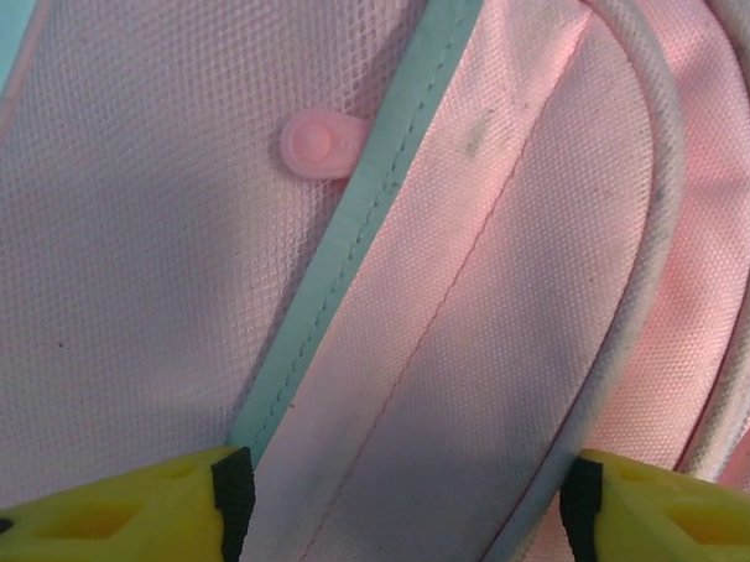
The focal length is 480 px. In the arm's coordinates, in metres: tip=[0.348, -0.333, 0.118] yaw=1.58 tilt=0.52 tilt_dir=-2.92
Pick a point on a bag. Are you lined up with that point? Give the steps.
Bag: at (542, 269)
Spot straight below the gripper: (404, 468)
Error right in the image ≈ 0.026 m
Error up in the image ≈ 0.040 m
Image right, in the arm's axes = (cos(yaw), sin(yaw)) = (cos(1.58), sin(1.58)) = (-0.009, 1.000)
Image up, in the arm's axes = (-sin(yaw), cos(yaw)) = (-1.000, -0.009)
Move = error right · image right + error up · image up = 0.026 · (-0.009, 1.000) + 0.040 · (-1.000, -0.009) = (-0.040, 0.026) m
New position = tip + move = (0.348, -0.333) + (-0.040, 0.026) = (0.308, -0.307) m
Length of the move = √((-0.040)² + 0.026²) = 0.048 m
Lined up (within 0.02 m)? 0.048 ≥ 0.02, so no
